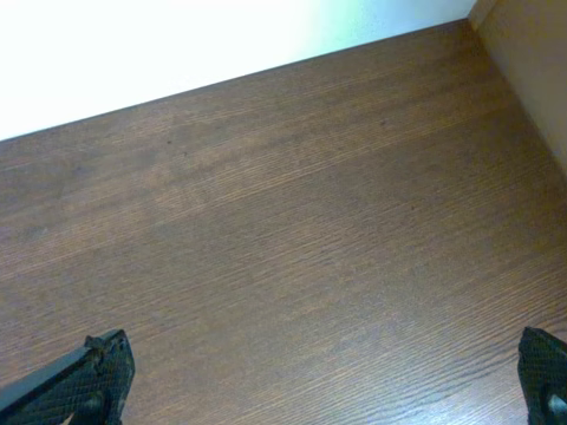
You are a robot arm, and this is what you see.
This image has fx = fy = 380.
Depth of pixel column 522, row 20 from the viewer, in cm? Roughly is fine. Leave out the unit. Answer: 46
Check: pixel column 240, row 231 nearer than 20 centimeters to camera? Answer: no
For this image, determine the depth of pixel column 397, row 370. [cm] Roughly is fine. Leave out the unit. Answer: 38
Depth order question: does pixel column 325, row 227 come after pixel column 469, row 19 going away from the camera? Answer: no
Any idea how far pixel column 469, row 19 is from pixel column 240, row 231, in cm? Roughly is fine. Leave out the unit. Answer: 45
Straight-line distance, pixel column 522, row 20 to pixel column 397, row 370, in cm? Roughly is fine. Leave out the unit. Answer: 45
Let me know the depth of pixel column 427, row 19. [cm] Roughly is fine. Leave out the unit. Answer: 51
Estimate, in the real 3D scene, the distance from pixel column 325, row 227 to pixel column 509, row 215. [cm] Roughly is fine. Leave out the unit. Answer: 23
